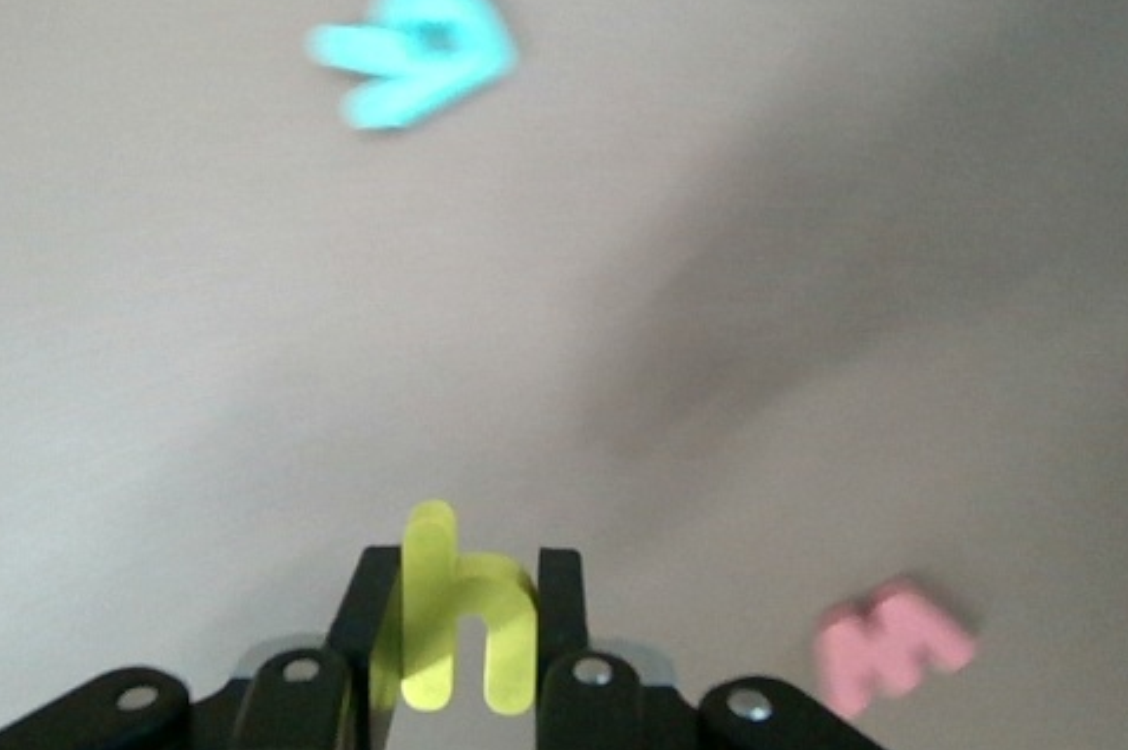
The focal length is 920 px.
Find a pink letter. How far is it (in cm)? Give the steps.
Location: (883, 649)
Edges: (823, 674), (946, 615)
Size in pixels = √((946 - 823)² + (674 - 615)²) = 136 px
Physical size ≈ 3.2 cm
Depth = focal length · physical size / size in pixels = 920 · 3.2 / 136 = 21.6 cm
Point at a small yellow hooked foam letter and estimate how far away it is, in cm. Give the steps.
Location: (449, 586)
Edges: (404, 607), (536, 607)
Size in pixels = 536 - 404 = 132 px
Physical size ≈ 2.1 cm
Depth = focal length · physical size / size in pixels = 920 · 2.1 / 132 = 14.6 cm
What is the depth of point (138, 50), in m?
0.217
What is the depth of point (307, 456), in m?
0.229
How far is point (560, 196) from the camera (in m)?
0.214
